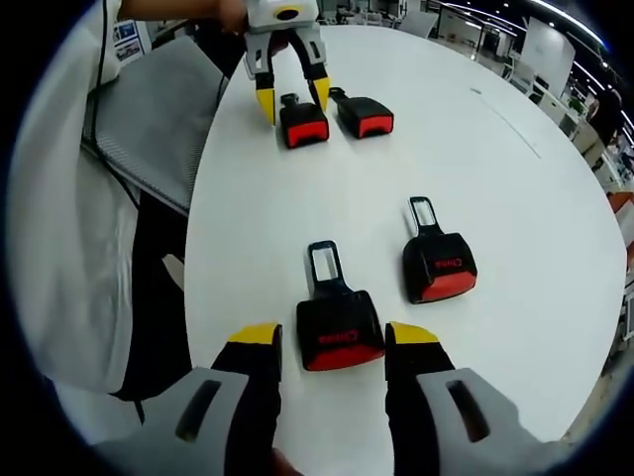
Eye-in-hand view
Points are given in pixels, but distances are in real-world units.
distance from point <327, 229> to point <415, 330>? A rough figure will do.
About 11 centimetres, straight-line.

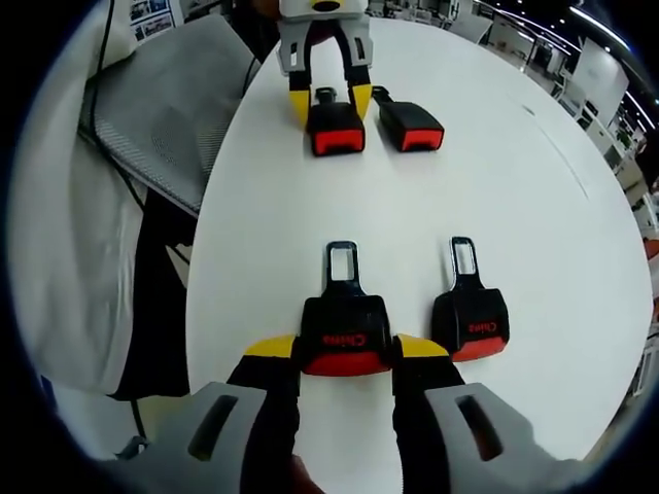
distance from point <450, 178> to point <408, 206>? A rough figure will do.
About 7 centimetres, straight-line.

